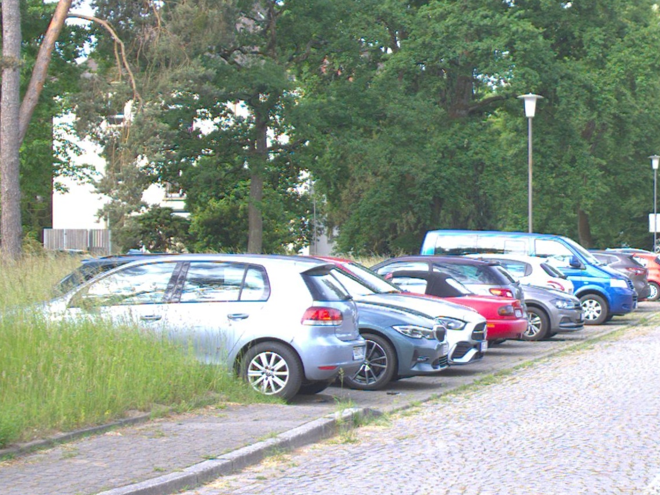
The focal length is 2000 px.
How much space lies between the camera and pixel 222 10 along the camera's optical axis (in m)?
71.2

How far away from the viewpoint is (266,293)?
19.9m

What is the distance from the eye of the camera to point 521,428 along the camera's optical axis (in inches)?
694

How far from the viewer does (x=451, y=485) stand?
1333 cm

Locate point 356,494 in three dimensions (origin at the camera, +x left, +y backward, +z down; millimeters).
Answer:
(-170, -13018, 1603)

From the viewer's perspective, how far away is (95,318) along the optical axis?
1688 centimetres

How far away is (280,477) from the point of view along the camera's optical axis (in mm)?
14146

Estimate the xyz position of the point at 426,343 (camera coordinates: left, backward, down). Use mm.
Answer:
(-1058, -22004, 1053)

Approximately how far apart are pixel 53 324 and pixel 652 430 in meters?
5.18

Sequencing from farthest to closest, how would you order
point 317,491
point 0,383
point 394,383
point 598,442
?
1. point 394,383
2. point 598,442
3. point 0,383
4. point 317,491

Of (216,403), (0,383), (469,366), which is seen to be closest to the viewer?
(0,383)

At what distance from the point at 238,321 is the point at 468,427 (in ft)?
10.0

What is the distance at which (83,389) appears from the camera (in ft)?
50.6

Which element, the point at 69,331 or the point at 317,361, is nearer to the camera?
the point at 69,331

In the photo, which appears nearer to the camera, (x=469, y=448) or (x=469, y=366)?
(x=469, y=448)

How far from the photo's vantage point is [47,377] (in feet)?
50.2

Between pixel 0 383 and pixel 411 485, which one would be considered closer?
pixel 411 485

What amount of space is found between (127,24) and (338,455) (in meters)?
55.2

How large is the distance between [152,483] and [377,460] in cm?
256

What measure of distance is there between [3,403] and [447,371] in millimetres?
8313

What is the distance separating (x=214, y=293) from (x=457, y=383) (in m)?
4.49

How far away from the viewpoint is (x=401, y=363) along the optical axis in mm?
22112

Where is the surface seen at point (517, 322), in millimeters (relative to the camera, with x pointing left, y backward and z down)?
(-2758, -29286, 1103)
